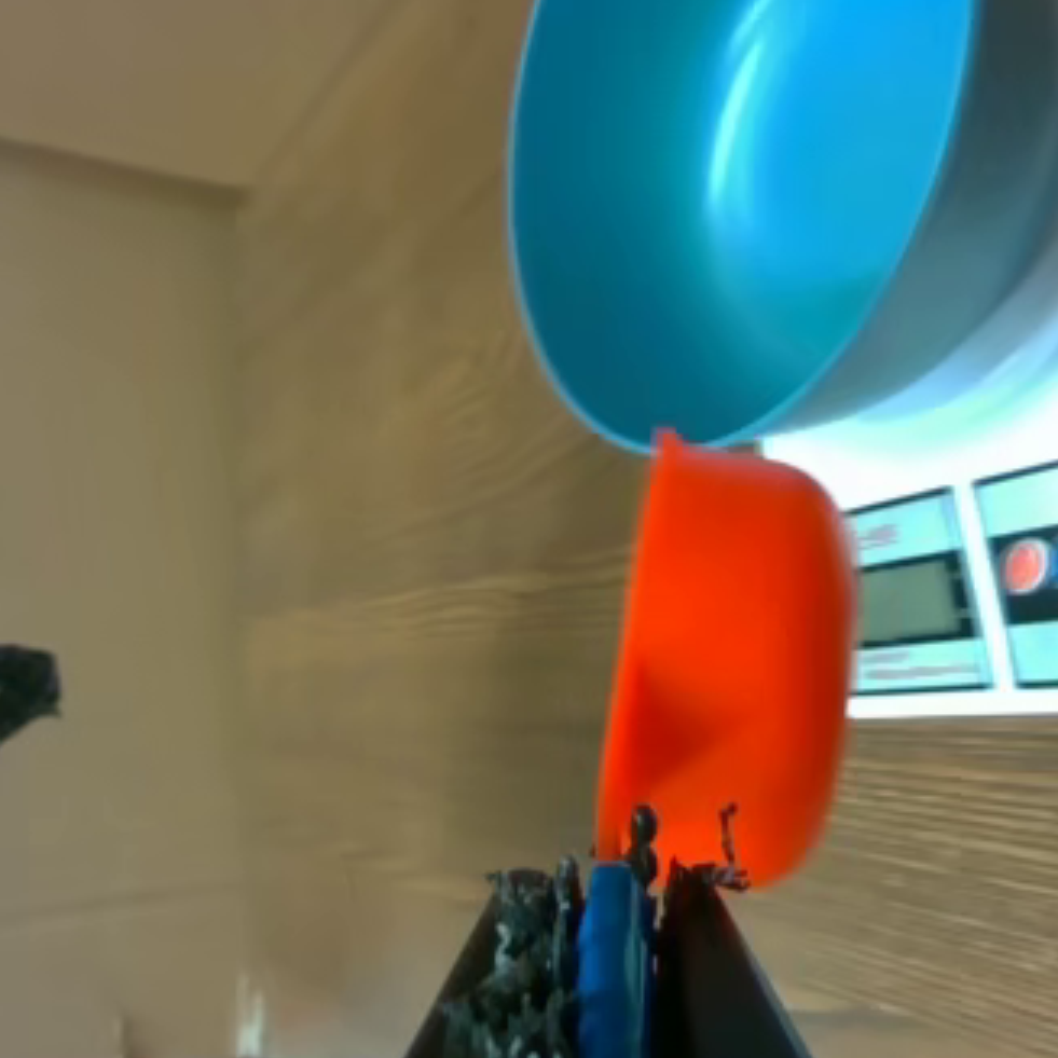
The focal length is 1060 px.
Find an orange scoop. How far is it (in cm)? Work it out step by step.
Position in the image: (732, 677)
Edges: (623, 645), (850, 681)
Span in pixels = √((850 - 623)² + (681 - 645)²) = 230 px
Actual span ≈ 2.7 cm
Distance from the camera = focal length × actual span / span in pixels = 1060 × 2.7 / 230 = 12.4 cm
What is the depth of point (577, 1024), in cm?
6.6
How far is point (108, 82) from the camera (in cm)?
73.2
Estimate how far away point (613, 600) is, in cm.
44.9
